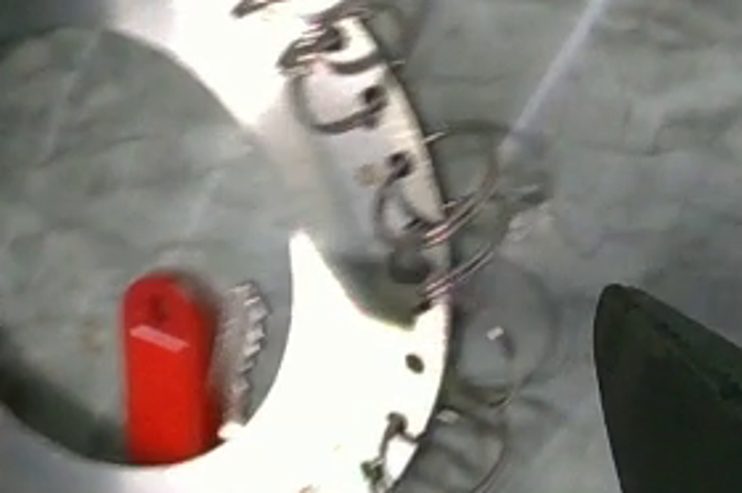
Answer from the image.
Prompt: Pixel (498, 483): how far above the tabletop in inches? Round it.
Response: 0 inches

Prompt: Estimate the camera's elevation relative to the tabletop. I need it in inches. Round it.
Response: 6 inches

